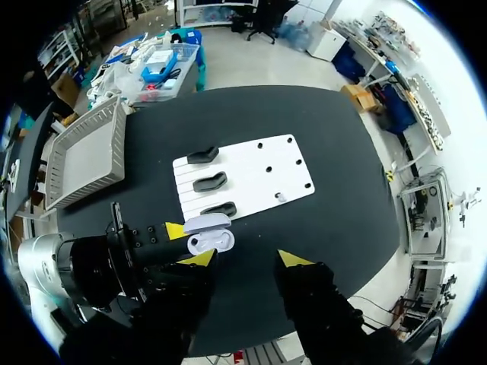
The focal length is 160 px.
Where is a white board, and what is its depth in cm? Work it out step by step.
Location: (259, 163)
Edge pixels: (233, 144), (252, 214)
Size in the image = sqrt((252 - 233)^2 + (214 - 144)^2) = 73 px
Physical size ≈ 16.1 cm
Depth = focal length * physical size / size in the image = 160 * 16.1 / 73 = 35.3 cm
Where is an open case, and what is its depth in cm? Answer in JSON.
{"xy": [209, 233], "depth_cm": 15.7}
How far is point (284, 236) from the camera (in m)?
0.338
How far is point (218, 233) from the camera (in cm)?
15.8
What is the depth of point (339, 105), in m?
0.471
